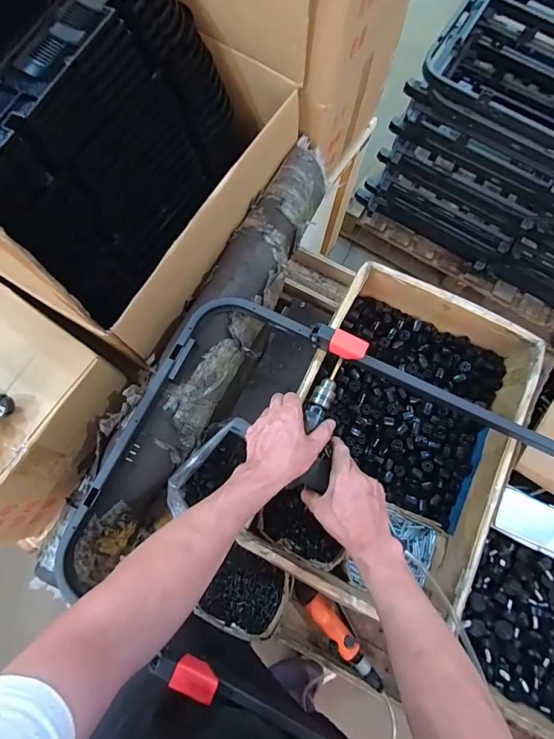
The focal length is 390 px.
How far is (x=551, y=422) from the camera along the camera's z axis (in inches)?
26.81

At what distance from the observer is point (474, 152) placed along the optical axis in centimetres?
114.3

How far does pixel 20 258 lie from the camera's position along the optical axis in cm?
35.1

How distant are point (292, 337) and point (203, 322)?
25.8 cm

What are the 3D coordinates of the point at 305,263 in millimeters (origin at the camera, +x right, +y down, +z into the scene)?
(67, -253, 926)

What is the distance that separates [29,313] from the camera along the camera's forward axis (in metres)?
0.581

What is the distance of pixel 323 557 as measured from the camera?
0.656 m

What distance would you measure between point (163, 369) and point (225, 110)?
49.1cm

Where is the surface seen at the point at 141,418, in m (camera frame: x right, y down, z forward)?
(-0.198, 0.072, 0.566)

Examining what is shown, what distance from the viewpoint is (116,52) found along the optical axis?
0.561m

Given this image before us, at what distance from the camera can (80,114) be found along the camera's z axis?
0.557m

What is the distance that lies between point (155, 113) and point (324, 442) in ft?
1.941

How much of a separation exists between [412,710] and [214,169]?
2.712ft

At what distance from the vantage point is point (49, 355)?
1.856ft

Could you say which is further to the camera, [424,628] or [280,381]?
[280,381]

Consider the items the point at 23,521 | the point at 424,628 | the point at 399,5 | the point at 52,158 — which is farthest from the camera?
the point at 399,5

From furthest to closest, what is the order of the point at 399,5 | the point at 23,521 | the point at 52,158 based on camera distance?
the point at 399,5, the point at 23,521, the point at 52,158

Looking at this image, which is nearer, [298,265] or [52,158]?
[52,158]

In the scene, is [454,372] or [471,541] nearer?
[471,541]

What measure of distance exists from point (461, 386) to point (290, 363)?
0.339 m

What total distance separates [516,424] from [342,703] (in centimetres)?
96.6

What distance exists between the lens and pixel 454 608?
551 mm

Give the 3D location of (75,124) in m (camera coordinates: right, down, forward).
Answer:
(-0.291, -0.353, 0.557)
